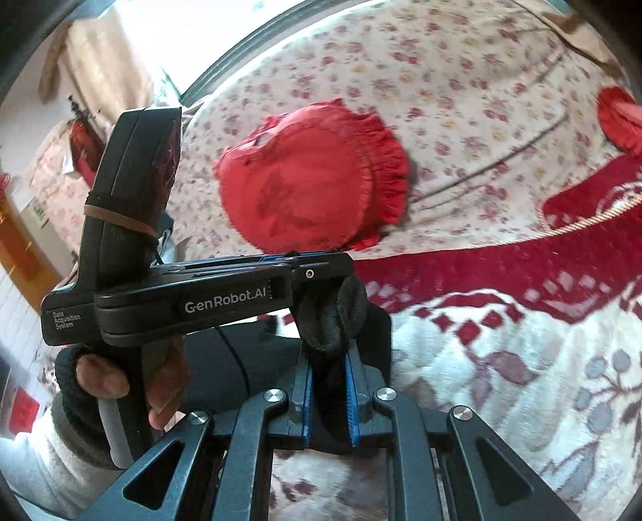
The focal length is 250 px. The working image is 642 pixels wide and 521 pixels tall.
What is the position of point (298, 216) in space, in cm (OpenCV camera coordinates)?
(-4.4, -12.7, 45.6)

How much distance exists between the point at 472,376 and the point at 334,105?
443mm

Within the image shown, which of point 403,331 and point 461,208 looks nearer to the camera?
point 403,331

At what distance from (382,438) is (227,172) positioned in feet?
1.825

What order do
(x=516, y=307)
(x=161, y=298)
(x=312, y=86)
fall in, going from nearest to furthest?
1. (x=161, y=298)
2. (x=516, y=307)
3. (x=312, y=86)

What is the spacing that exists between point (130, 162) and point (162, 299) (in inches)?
2.42

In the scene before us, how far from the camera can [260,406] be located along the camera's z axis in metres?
0.076

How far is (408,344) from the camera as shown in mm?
238

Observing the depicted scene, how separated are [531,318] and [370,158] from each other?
1.107 ft

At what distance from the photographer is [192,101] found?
76.1cm

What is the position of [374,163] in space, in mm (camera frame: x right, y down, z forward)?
(90, -204, 378)

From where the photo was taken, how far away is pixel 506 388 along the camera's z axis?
0.514 ft

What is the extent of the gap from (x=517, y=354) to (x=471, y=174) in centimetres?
34.0

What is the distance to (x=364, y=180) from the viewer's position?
1.278 ft

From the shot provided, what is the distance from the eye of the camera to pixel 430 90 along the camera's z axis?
0.356 metres

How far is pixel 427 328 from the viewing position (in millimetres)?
241

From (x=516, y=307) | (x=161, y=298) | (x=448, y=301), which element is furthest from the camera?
(x=448, y=301)

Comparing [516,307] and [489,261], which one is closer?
[516,307]

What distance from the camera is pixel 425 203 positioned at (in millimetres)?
428

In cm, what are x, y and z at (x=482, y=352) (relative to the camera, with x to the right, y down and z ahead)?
(15.2, 6.5, 19.3)

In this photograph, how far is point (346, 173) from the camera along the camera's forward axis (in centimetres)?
38.9

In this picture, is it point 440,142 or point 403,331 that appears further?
point 440,142

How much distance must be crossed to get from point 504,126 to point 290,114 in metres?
0.408
